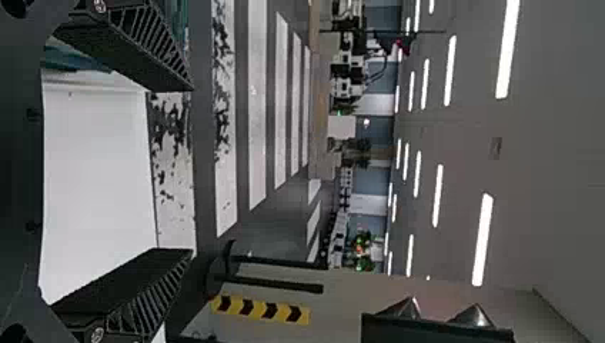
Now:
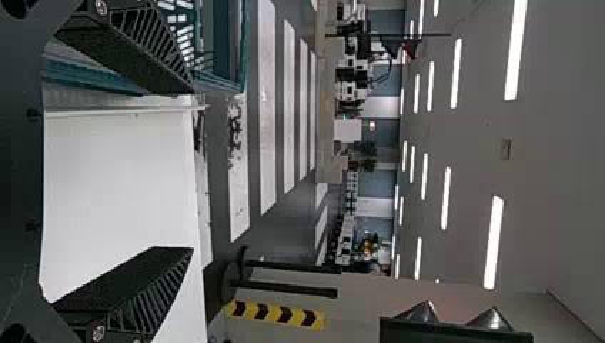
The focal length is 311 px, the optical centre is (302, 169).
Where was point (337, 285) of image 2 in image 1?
[324, 280]
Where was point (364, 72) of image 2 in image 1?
[359, 68]
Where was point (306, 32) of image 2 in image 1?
[299, 26]
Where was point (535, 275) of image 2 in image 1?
[522, 273]
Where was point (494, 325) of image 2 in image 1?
[476, 321]
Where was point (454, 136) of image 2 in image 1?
[447, 134]
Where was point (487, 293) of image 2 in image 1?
[474, 290]
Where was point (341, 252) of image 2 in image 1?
[334, 248]
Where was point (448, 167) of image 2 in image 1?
[440, 165]
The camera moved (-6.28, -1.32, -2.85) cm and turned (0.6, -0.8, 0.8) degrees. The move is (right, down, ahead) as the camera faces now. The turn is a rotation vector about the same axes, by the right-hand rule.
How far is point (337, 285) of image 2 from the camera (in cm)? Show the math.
Same point in image 1: (324, 280)
Lens distortion: small
Without the rotation = (324, 280) rotated by (-0.6, 0.8, -0.8) degrees = (330, 283)
Disparity in x = 330 - 337 = -7 px, too small to triangulate
Depth by eye: about 281.1 cm
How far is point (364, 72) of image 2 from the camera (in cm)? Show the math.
Same point in image 1: (359, 68)
Lens distortion: small
Without the rotation = (359, 68) rotated by (-0.6, 0.8, -0.8) degrees = (362, 71)
Disparity in x = 362 - 364 = -2 px, too small to triangulate
Depth by eye: about 931.8 cm
